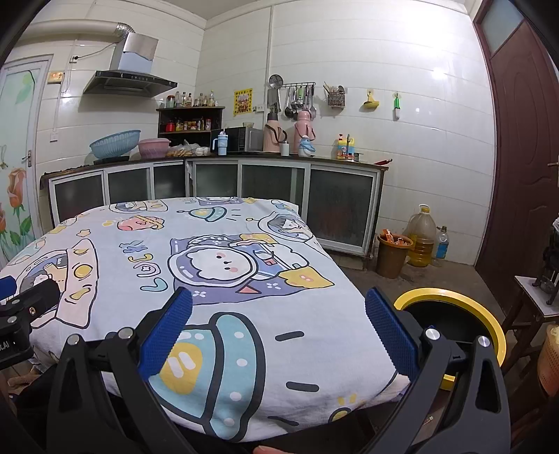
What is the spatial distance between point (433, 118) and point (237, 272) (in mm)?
2041

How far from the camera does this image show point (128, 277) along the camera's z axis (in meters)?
0.28

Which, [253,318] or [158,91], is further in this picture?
[158,91]

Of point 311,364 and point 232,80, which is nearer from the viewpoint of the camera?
point 311,364

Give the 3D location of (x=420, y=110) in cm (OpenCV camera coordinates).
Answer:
(124.7, -103.7, 139.7)

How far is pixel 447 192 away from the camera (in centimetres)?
148.1

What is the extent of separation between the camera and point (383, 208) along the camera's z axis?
180.1cm

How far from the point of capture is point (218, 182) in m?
1.86

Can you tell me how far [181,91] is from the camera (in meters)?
2.17

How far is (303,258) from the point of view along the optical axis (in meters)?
0.42

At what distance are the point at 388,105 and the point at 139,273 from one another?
207.6 cm

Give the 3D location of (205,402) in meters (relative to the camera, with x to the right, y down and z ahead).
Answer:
(-0.065, 0.152, 0.132)

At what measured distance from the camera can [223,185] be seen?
1846 mm

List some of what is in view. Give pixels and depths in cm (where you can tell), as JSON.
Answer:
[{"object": "small bottle", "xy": [441, 244], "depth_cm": 148.7}, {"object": "yellow-rimmed bin", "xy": [488, 314]}, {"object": "brown bucket", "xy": [391, 254], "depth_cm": 133.0}, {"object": "dark door", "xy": [517, 157]}, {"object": "oil jug", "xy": [421, 238], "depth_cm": 150.6}, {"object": "small side table", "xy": [535, 297]}]

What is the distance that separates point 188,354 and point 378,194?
1.37 meters

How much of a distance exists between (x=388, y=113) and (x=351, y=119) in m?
0.35

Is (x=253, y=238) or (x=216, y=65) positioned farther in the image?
(x=216, y=65)

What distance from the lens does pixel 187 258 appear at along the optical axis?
1.259 ft
